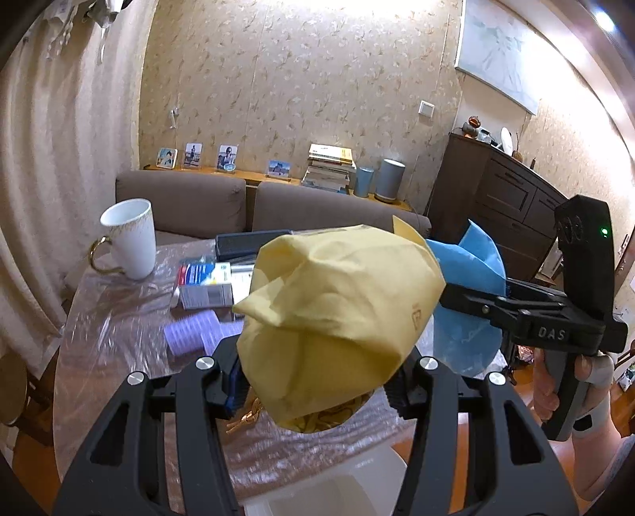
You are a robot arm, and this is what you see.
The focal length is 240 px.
How far is the counter at (x=119, y=310) away from the white mug at (x=131, y=237) (cm)?
Answer:
10.9
How far is the purple ridged roller at (x=195, y=331) away from the small box at (x=206, y=286) (cm)?
Answer:
6.9
How far is the point at (x=297, y=216) away from the point at (x=247, y=126) (cm)?
Answer:
66.0
How far is the point at (x=401, y=309) away from the point at (x=408, y=257) (cm)?
Answer:
2.0
How far is the point at (x=154, y=405) away from the point at (x=229, y=423) (cm)?
Answer:
18.7
Quick one: depth of the counter at (x=119, y=310) (cm)?
Answer:
27.0
nearer the camera? the small box at (x=206, y=286) or the point at (x=154, y=405)
Answer:
point at (x=154, y=405)
camera to the white mug at (x=131, y=237) distance pls
Answer in cm.
Answer:
27.7
